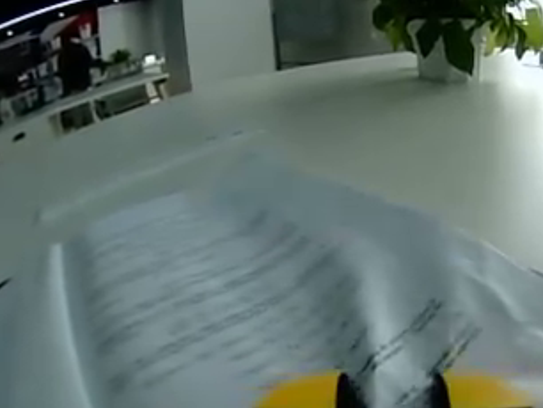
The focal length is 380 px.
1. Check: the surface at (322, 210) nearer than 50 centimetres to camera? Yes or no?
Yes.
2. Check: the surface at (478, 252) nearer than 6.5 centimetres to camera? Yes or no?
No.
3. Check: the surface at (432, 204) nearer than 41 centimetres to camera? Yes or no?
Yes.
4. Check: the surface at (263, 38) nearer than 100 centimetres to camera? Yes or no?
No.
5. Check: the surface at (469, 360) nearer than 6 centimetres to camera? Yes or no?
No.
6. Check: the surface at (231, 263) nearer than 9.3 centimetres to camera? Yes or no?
No.
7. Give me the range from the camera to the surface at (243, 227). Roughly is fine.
Approximately 24 centimetres.
